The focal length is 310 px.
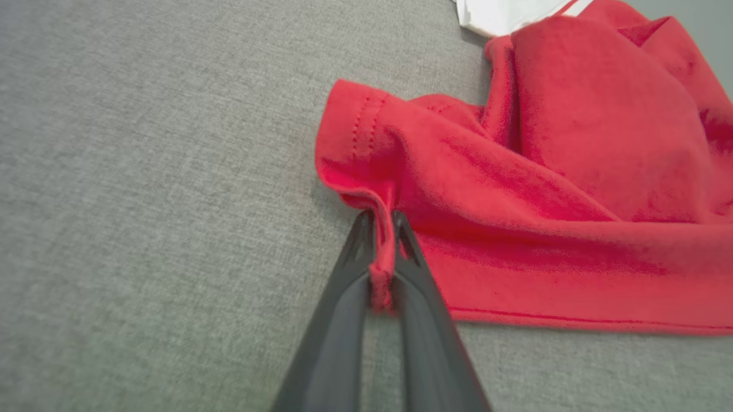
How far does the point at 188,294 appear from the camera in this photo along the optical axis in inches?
3.39

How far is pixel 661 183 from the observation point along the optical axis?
0.412ft

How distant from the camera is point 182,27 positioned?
0.142 metres

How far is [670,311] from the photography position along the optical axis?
0.375 ft

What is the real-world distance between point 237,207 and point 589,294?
130mm

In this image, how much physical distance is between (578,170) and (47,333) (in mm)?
175

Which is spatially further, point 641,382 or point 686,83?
point 686,83

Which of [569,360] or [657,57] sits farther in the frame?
[657,57]

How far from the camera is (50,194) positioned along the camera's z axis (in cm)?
9.0

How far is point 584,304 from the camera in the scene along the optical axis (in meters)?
0.110

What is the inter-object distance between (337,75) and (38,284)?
5.16 inches

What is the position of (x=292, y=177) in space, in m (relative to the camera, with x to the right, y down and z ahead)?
(-0.026, -0.010, 0.111)

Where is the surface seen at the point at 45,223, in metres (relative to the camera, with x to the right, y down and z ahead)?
(-0.092, 0.005, 0.086)

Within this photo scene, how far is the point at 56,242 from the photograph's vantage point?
0.085 meters

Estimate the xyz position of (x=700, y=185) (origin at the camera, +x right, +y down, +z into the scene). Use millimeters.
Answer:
(149, -9, 127)

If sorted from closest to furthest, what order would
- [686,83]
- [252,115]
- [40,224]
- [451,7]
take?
[40,224]
[252,115]
[686,83]
[451,7]

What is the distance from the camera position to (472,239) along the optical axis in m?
0.109

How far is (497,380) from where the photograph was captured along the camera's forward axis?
0.092 m

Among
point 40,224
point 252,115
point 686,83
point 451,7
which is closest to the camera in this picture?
point 40,224

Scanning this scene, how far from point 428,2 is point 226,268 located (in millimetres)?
238

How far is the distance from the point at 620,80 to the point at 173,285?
0.599 feet

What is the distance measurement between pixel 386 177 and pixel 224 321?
0.210 feet

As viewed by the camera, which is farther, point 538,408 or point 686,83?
point 686,83
